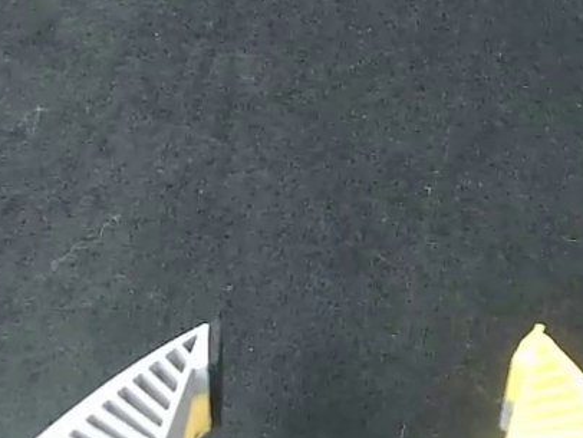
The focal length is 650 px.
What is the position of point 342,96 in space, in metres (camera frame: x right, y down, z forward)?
(0.019, -0.045, 0.241)

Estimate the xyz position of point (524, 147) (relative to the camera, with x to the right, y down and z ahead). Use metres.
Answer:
(0.083, -0.026, 0.238)

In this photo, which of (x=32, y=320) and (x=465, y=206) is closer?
(x=32, y=320)

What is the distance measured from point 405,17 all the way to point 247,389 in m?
0.158

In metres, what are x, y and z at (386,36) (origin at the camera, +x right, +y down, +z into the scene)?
(0.037, -0.070, 0.256)

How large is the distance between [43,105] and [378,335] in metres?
0.139

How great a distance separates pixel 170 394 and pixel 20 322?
0.342 ft

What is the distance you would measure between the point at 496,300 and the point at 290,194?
7.5 cm

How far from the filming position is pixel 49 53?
0.777 feet

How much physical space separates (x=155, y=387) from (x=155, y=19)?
0.580 feet

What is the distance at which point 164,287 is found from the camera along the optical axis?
20.1cm

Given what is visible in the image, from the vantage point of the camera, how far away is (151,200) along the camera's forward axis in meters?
0.214

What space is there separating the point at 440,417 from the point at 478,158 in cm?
9.3

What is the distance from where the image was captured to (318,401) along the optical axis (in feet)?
0.625

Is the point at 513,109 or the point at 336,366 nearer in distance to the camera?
the point at 336,366

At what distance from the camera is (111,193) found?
21.4cm

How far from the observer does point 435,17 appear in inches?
10.32

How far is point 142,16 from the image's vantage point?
249mm

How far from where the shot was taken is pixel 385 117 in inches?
9.38

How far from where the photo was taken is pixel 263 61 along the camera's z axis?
0.245m
